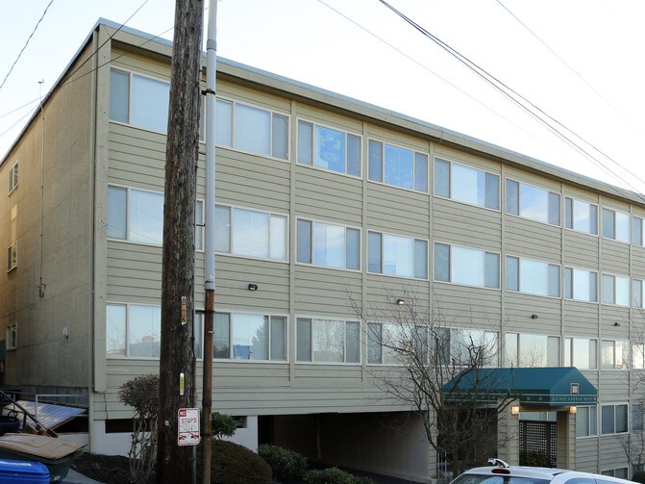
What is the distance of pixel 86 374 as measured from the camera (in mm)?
18154

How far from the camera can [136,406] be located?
14764 mm

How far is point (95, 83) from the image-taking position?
18916 mm

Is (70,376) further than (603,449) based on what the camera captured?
No

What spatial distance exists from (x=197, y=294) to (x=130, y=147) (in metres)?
3.64

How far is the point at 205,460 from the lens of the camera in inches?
396

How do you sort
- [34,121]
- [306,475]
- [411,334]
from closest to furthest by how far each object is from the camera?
[306,475] < [411,334] < [34,121]

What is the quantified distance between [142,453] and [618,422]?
2244cm

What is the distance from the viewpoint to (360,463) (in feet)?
84.5

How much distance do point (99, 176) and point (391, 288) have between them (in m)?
8.85

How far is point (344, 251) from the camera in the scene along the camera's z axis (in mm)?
22779

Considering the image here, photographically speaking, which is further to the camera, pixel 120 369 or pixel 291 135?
pixel 291 135

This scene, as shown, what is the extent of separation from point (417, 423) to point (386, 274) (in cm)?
454

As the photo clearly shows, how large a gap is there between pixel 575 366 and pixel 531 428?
2912 mm

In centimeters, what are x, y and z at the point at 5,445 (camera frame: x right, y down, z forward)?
(-340, 218, 915)

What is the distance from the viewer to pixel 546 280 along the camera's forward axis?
29.0 metres

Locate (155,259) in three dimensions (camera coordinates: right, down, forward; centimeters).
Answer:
(-377, 40, 1925)

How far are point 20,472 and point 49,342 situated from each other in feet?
44.3

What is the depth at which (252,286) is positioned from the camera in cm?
2058

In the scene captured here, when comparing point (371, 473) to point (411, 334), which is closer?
point (411, 334)

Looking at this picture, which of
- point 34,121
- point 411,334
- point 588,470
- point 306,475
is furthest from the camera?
point 588,470

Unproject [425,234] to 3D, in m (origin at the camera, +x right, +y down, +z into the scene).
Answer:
(3.05, -0.23, 24.75)

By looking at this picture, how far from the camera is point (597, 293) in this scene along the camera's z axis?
103 feet
